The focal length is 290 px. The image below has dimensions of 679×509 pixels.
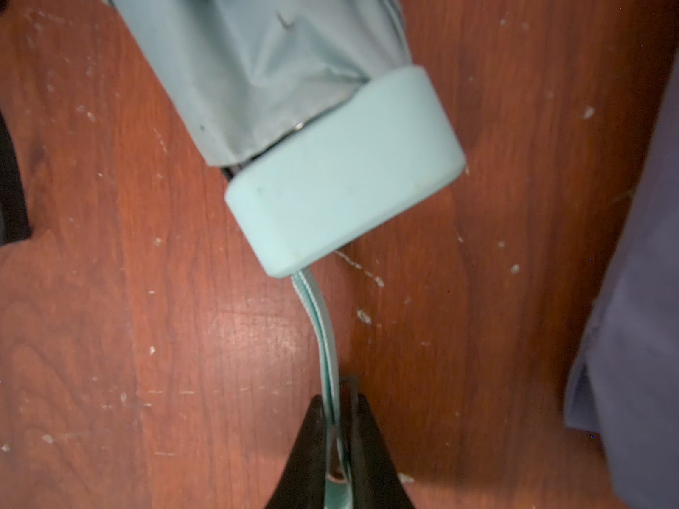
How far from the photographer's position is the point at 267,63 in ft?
0.200

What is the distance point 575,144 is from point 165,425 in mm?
163

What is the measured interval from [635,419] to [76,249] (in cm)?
17.6

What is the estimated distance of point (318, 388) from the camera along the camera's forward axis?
99 mm

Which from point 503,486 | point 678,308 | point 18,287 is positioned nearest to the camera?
point 678,308

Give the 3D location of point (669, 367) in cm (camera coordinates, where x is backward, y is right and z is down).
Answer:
(-6.2, 7.3, 2.3)

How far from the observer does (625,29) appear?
69 mm

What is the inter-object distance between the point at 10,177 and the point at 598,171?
17.9 centimetres

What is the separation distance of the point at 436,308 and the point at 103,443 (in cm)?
14.3

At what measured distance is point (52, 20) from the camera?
3.69 inches

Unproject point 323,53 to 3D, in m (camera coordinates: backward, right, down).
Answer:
(-0.059, -0.003, -0.039)

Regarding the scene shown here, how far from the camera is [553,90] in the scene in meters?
0.074

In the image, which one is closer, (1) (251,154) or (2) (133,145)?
(1) (251,154)

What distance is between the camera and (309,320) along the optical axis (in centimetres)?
9.5

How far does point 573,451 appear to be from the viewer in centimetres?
8.8

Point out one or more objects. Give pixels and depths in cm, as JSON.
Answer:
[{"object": "mint umbrella", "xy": [335, 185], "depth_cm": 6.1}, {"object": "lilac sleeve", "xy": [674, 264], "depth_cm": 5.8}]

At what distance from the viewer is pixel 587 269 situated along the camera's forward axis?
3.11 inches

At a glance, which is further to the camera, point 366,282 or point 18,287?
point 18,287
